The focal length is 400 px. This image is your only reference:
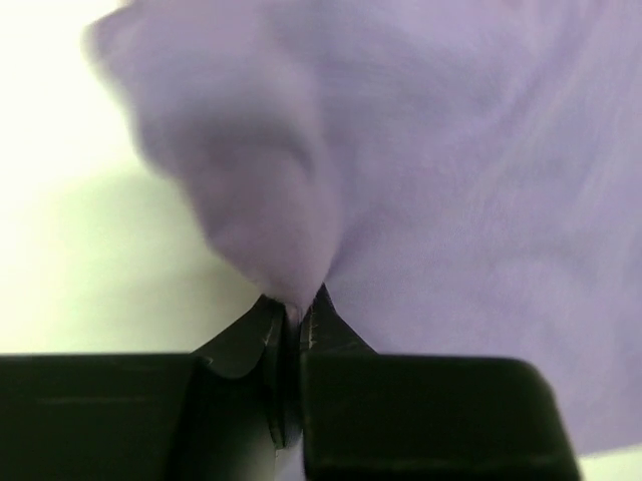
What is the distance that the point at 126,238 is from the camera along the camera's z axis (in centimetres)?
15.6

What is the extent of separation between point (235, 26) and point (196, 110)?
0.098ft

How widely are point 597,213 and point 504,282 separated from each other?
5.3 centimetres

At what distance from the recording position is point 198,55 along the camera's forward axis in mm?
128

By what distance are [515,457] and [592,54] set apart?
0.584 feet

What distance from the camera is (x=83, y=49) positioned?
0.13 m

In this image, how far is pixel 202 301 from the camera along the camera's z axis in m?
0.17

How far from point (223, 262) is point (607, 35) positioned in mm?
174

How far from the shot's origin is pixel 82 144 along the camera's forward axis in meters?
0.14

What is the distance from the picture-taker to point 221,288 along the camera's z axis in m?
0.16

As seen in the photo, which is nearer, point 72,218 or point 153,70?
point 153,70

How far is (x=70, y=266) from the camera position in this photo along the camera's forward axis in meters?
0.16

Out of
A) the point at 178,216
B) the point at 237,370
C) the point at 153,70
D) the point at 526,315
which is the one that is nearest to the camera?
the point at 237,370

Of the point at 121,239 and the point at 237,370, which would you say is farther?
the point at 121,239

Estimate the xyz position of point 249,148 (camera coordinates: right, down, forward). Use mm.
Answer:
(-22, -33, 137)

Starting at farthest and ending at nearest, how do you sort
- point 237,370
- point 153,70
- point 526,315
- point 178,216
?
point 526,315
point 178,216
point 153,70
point 237,370

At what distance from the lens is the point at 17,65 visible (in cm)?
13.3

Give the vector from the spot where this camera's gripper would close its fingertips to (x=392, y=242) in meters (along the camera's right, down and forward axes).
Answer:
(0.037, -0.018, 0.006)

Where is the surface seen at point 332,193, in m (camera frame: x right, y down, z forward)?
(0.007, -0.019, 0.146)

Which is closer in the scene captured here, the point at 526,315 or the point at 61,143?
the point at 61,143

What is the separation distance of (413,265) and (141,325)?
11.9 cm

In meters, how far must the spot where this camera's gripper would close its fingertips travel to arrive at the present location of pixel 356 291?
0.03

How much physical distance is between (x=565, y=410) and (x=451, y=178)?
154 mm

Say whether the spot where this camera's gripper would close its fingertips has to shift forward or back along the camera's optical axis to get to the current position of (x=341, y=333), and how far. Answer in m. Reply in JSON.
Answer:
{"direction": "back", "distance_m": 0.057}

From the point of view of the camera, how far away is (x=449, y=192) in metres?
0.15

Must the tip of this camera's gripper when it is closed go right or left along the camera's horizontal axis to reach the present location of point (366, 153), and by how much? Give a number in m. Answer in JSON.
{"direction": "right", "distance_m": 0.025}

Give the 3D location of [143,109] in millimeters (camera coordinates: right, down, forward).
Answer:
(-57, -45, 132)
